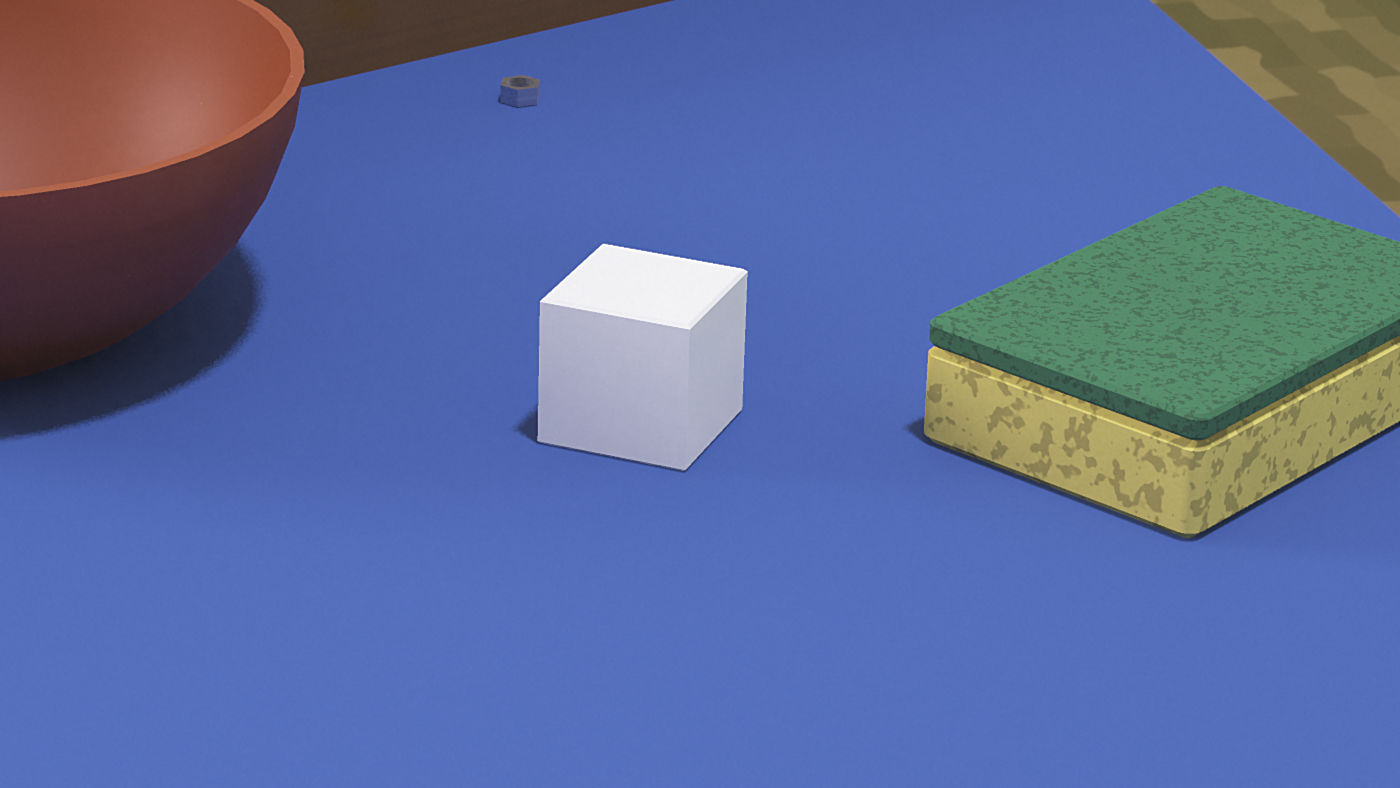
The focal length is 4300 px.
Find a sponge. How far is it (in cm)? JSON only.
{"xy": [1178, 360], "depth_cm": 90.9}
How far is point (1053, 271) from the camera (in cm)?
95.1
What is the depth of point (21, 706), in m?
0.817
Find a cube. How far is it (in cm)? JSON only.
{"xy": [641, 356], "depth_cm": 91.1}
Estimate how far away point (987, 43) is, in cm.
116.9
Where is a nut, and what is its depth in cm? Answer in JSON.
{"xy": [520, 91], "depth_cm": 111.1}
